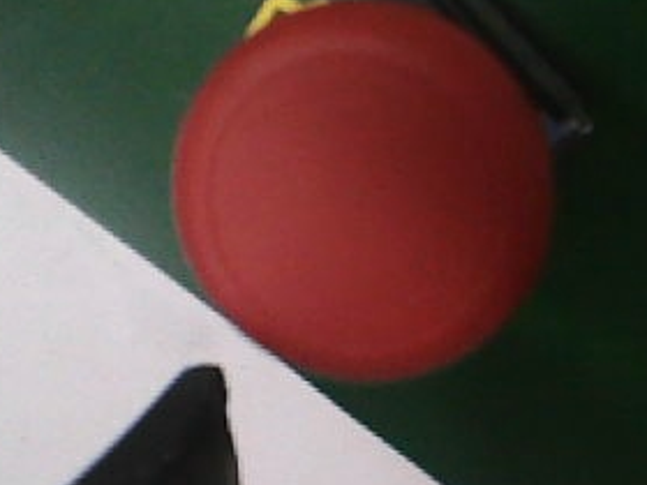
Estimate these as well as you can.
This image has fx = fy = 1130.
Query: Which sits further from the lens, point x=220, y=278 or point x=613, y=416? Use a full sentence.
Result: Of the two, point x=613, y=416 and point x=220, y=278, the farther is point x=613, y=416.
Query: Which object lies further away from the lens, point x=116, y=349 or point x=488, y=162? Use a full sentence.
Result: Between point x=116, y=349 and point x=488, y=162, the more distant from the lens is point x=116, y=349.
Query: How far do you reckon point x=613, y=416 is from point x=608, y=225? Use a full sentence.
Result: Point x=608, y=225 lies at a distance from point x=613, y=416 of about 3.3 cm.
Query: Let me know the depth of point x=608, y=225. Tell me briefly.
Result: The distance between the lens and point x=608, y=225 is 18.3 cm.
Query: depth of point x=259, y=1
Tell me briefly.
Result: Judging by eye, point x=259, y=1 is 18.6 cm from the camera.
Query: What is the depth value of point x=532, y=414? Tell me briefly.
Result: Point x=532, y=414 lies at roughly 19.5 cm from the camera.
